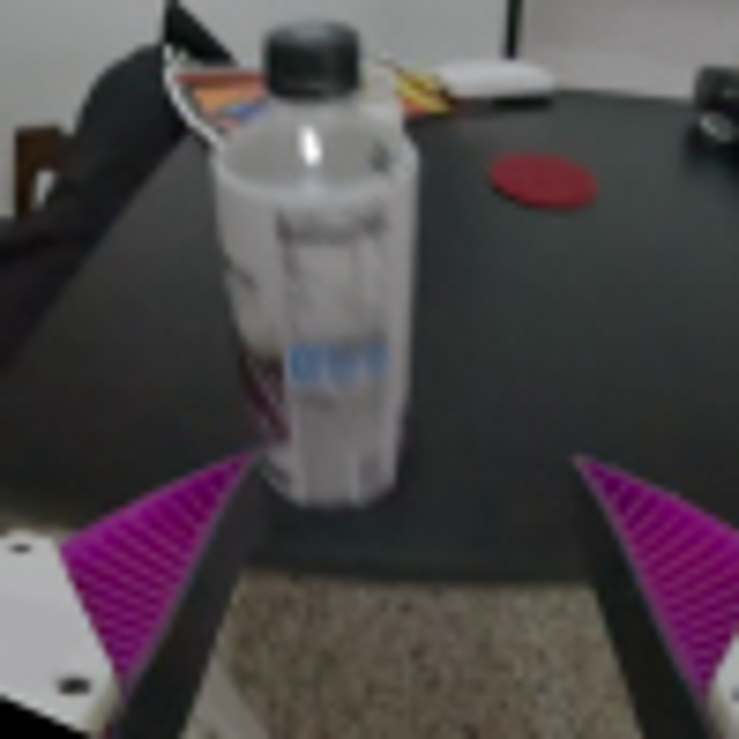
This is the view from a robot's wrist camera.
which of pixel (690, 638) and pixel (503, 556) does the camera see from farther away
Pixel (503, 556)
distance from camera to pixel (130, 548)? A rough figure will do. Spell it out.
One hundred twenty millimetres
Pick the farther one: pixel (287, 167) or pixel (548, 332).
Pixel (548, 332)
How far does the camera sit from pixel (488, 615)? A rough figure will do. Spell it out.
One thousand fifty-six millimetres
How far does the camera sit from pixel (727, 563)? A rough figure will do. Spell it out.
One hundred five millimetres
